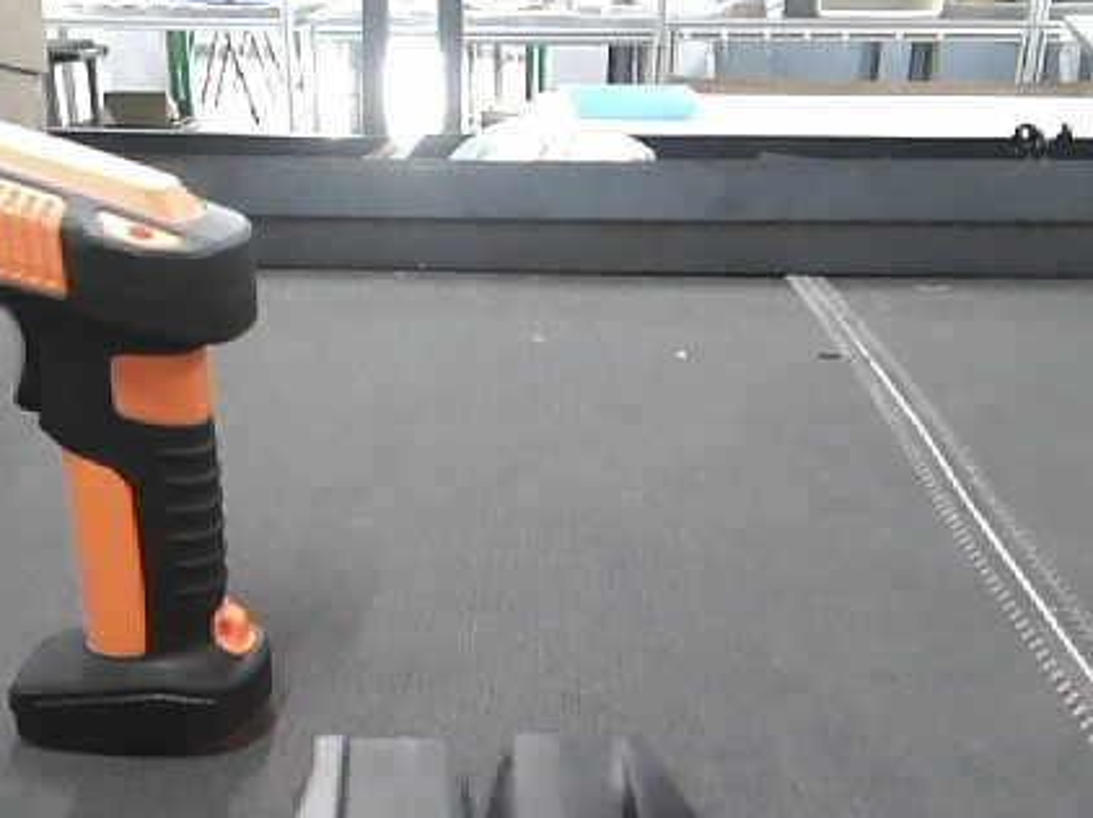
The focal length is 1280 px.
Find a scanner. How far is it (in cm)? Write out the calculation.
Location: (117, 425)
Edge pixels: (30, 130), (159, 754)
Apparent span = √((159 - 30)² + (754 - 130)²) = 637 px
Physical span ≈ 18.0 cm
Distance = focal length × physical span / apparent span = 1280 × 18.0 / 637 = 36.2 cm
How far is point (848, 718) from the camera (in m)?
0.40
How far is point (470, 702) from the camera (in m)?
0.41
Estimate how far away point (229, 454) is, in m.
0.62
